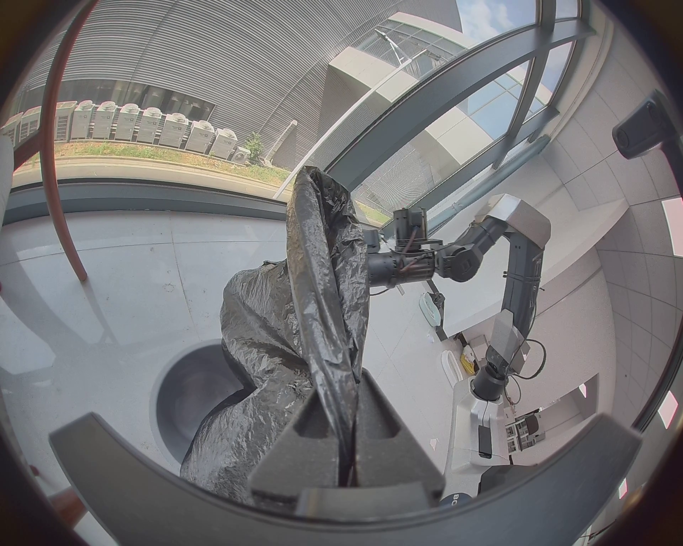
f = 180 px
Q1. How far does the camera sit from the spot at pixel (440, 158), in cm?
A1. I'd say 147.7 cm.

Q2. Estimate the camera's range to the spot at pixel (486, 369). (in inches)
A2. It's about 14.0 in away.

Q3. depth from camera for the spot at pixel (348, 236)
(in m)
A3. Close to 0.101 m.

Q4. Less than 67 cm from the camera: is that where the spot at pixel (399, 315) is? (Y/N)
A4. N.

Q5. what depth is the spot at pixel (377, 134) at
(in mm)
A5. Somewhere near 714 mm.

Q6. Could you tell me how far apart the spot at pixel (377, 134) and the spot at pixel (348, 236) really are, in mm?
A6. Just about 884 mm.

